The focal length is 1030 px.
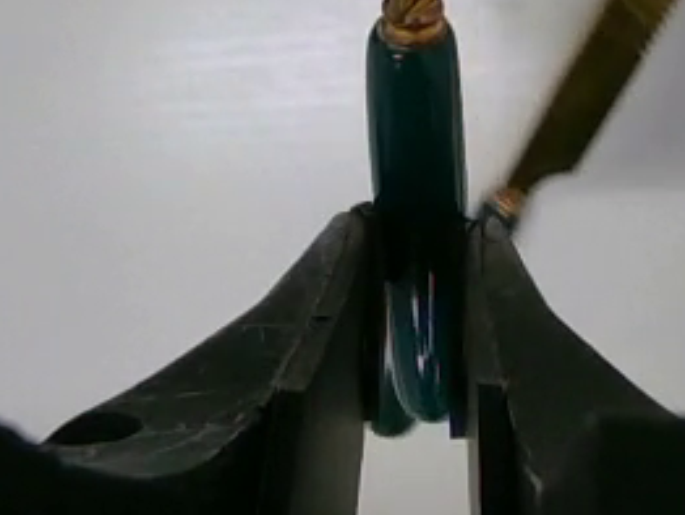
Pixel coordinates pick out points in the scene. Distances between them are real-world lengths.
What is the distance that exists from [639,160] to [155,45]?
11.2 cm

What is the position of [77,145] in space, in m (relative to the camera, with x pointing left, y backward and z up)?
(0.064, -0.257, 0.028)

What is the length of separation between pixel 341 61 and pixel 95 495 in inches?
7.43

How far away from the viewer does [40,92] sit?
0.819 ft

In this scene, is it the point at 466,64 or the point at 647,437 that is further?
the point at 466,64

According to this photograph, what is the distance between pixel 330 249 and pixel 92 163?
0.142 metres

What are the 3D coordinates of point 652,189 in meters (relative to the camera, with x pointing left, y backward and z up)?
(-0.070, -0.228, 0.015)

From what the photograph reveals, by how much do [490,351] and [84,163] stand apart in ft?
0.604

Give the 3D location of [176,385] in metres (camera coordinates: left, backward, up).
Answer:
(0.014, -0.091, -0.010)

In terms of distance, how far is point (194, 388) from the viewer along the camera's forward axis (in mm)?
90

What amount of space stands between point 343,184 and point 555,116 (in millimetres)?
54

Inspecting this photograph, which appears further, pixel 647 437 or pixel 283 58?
pixel 283 58

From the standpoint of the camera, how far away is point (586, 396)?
0.084m

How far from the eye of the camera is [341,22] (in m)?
0.220

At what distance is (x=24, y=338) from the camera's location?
302mm

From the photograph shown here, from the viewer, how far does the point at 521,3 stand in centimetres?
20.8

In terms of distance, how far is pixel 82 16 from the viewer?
0.767 feet

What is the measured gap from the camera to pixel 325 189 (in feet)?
0.816

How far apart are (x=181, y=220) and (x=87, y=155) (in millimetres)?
28

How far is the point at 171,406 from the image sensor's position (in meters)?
0.086
